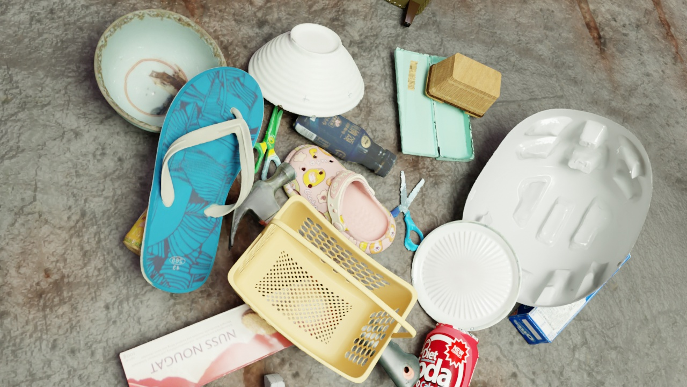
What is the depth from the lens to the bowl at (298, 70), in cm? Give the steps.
Edge pixels: (282, 33), (333, 116)
Real span across the view ≈ 14.1 cm
Span in pixels = √((333 − 282)² + (116 − 33)²) = 97 px
Focal length ≈ 490 px
Distance from the camera = focal length × real span / span in pixels = 490 × 14.1 / 97 = 71.2 cm
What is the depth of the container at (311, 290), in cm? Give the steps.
Edge pixels: (270, 220), (413, 336)
Real span across the view ≈ 20.1 cm
Span in pixels = √((413 − 270)² + (336 − 220)²) = 184 px
Distance from the camera = focal length × real span / span in pixels = 490 × 20.1 / 184 = 53.5 cm
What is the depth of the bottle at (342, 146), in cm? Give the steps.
Edge pixels: (299, 115), (390, 170)
Real span across the view ≈ 15.9 cm
Span in pixels = √((390 − 299)² + (170 − 115)²) = 106 px
Distance from the camera = focal length × real span / span in pixels = 490 × 15.9 / 106 = 73.5 cm
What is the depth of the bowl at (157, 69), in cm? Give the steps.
Edge pixels: (110, 106), (195, 23)
Real span across the view ≈ 15.8 cm
Span in pixels = √((195 − 110)² + (106 − 23)²) = 119 px
Distance from the camera = focal length × real span / span in pixels = 490 × 15.8 / 119 = 65.1 cm
